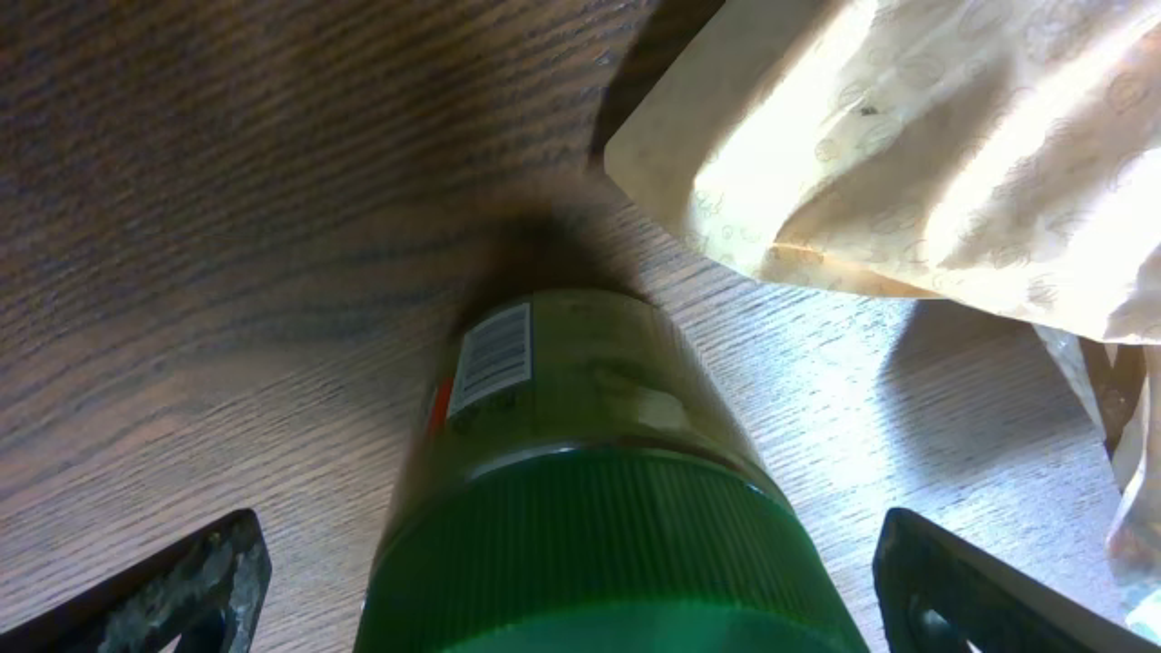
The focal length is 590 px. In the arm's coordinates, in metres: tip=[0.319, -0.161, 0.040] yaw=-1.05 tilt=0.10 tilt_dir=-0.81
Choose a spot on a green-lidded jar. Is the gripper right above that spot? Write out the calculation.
Green-lidded jar: at (594, 528)
Going straight down, the gripper lands at: (555, 389)
Gap right in the image ~ 0.000 m
Gap up in the image ~ 0.024 m (measured in the arm's xy plane; from this camera angle, the point appears below the landing spot)
Image right, in the arm's axes = (cos(yaw), sin(yaw)) = (cos(-1.05), sin(-1.05)) = (0.498, -0.867)
Image up, in the arm's axes = (-sin(yaw), cos(yaw)) = (0.867, 0.498)
Move = gap right * image right + gap up * image up = 0.000 * (0.498, -0.867) + 0.024 * (0.867, 0.498) = (0.021, 0.012) m
New position = tip + move = (0.319, -0.161) + (0.021, 0.012) = (0.340, -0.149) m
Distance to move = sqrt(0.021**2 + 0.012**2) = 0.024 m
Lined up (within 0.02 m)? 0.024 >= 0.02, so no
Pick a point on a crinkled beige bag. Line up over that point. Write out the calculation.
Crinkled beige bag: at (877, 146)
Going straight down, the gripper lands at: (555, 389)
Gap right in the image ~ 0.053 m
Gap up in the image ~ 0.058 m
Image right, in the arm's axes = (cos(yaw), sin(yaw)) = (cos(-1.05), sin(-1.05)) = (0.498, -0.867)
Image up, in the arm's axes = (-sin(yaw), cos(yaw)) = (0.867, 0.498)
Move = gap right * image right + gap up * image up = 0.053 * (0.498, -0.867) + 0.058 * (0.867, 0.498) = (0.077, -0.017) m
New position = tip + move = (0.319, -0.161) + (0.077, -0.017) = (0.396, -0.178) m
Distance to move = sqrt(0.077**2 + (-0.017)**2) = 0.079 m
Lined up to begin with (within 0.02 m)? 0.079 >= 0.02, so no
